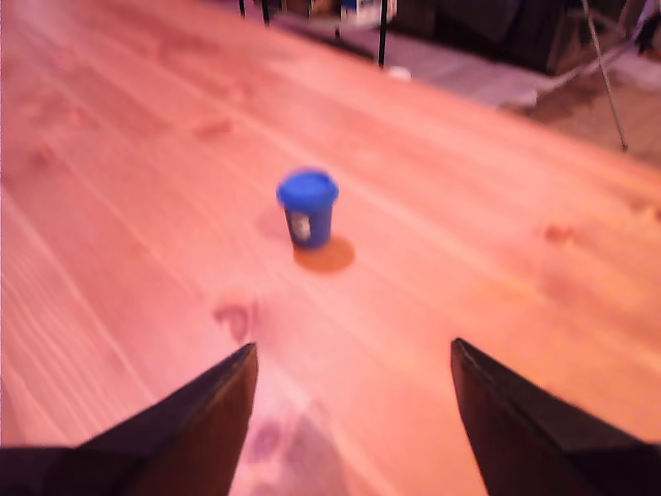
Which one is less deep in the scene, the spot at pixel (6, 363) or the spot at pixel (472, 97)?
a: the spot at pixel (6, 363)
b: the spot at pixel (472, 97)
a
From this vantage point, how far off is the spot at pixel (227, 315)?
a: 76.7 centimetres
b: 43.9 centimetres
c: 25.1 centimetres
c
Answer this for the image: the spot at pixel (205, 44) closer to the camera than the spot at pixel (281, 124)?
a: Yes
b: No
b
